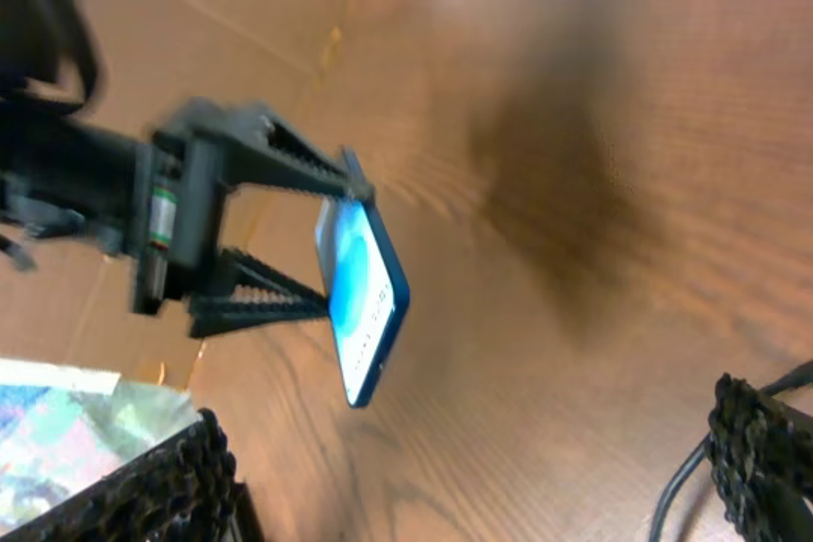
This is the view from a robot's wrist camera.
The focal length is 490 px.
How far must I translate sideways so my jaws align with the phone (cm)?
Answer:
left by 4.1 centimetres
